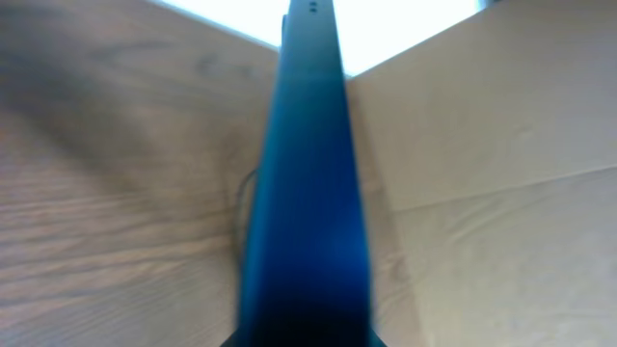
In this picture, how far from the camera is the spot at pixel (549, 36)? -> It's about 62.8 cm away.
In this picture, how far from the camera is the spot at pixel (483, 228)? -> It's about 74.7 cm away.
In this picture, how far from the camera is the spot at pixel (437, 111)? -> It's about 77.8 cm away.
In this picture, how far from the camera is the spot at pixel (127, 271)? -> It's about 31.2 cm away.
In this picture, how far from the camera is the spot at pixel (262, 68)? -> It's about 59.1 cm away.
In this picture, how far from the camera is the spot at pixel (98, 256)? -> It's about 29.6 cm away.
